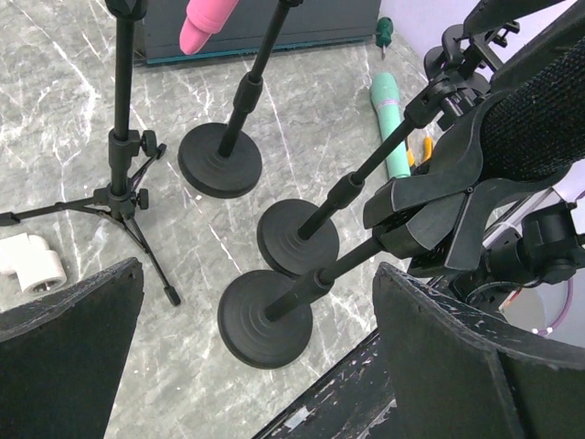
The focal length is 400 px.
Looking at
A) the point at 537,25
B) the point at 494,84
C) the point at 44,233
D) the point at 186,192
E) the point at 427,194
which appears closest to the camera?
the point at 427,194

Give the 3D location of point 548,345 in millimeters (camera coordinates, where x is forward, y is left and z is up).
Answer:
(78, -49, -24)

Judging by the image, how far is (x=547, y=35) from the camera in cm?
23.0

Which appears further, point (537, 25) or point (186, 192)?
point (537, 25)

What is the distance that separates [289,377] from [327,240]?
0.175 meters

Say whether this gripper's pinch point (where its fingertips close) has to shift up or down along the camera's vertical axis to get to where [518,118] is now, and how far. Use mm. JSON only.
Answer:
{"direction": "up", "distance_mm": 59}

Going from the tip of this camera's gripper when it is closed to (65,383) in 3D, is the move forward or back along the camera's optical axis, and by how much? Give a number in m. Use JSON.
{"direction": "back", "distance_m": 0.058}

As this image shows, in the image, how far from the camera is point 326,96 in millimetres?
657

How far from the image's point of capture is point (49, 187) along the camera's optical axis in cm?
41.6

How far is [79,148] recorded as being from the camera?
0.449m

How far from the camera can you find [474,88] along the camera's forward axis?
294mm

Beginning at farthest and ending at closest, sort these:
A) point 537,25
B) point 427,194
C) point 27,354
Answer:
point 537,25
point 427,194
point 27,354

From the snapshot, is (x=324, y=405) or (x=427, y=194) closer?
(x=427, y=194)

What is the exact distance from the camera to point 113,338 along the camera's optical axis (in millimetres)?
118

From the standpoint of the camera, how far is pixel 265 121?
0.580 m

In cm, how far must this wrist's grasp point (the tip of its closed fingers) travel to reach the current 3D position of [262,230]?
33.7

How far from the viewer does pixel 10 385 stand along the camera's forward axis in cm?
7.1

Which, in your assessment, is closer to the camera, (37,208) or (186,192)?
(37,208)

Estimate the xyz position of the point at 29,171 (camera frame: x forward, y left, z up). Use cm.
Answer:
(41.4, 28.7, 5.3)

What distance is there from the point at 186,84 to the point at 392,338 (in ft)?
1.701

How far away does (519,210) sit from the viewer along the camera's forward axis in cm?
71.7

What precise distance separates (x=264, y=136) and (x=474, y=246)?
1.398ft

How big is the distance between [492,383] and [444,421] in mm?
24

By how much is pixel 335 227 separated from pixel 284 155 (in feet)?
0.414

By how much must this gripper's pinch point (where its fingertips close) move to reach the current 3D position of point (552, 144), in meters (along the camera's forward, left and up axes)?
(0.005, -0.112, 0.047)

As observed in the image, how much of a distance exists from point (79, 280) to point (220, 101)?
31.3cm

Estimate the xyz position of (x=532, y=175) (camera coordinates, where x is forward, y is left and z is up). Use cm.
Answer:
(17.5, -10.4, 1.9)
